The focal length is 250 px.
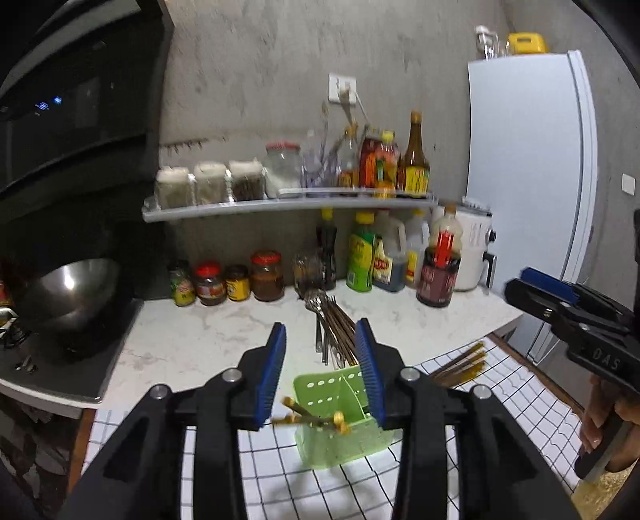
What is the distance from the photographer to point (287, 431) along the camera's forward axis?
1.062 feet

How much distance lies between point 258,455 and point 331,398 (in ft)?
0.47

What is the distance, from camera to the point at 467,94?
2.224 feet

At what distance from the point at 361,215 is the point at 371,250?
107 millimetres

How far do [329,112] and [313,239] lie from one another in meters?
0.39

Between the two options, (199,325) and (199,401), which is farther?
(199,325)

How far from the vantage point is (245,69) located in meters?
0.48

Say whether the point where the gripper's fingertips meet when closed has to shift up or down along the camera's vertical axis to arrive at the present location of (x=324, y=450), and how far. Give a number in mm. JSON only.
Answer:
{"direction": "down", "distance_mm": 181}

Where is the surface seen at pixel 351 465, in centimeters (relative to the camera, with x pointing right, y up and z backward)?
(4.5, -27.8, -26.7)

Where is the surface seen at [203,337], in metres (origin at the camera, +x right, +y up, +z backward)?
(-0.278, -0.160, -0.525)

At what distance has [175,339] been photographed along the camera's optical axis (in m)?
0.51

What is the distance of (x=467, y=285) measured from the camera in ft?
2.45

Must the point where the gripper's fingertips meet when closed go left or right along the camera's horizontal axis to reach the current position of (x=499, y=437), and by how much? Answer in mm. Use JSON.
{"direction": "right", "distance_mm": 58}

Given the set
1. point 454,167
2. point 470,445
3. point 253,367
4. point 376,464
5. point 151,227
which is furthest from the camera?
point 454,167

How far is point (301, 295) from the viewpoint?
70.5 cm

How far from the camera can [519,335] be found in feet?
2.11

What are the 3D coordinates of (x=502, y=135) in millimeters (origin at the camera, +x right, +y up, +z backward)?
(653, 479, -598)

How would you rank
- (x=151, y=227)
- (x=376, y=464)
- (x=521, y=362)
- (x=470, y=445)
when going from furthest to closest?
(x=151, y=227), (x=521, y=362), (x=376, y=464), (x=470, y=445)

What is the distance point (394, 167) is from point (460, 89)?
0.56 meters

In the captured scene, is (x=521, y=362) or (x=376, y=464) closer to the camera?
(x=376, y=464)

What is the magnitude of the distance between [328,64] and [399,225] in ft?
1.78

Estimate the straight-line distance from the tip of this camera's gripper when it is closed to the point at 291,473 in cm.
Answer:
27.8

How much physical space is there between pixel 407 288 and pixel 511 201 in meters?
0.50

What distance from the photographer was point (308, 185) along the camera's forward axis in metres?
0.59

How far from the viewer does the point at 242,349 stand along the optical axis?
500 millimetres

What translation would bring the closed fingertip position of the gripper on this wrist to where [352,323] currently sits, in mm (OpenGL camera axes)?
(81, -96, -466)

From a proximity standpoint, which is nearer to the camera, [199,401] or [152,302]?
[199,401]
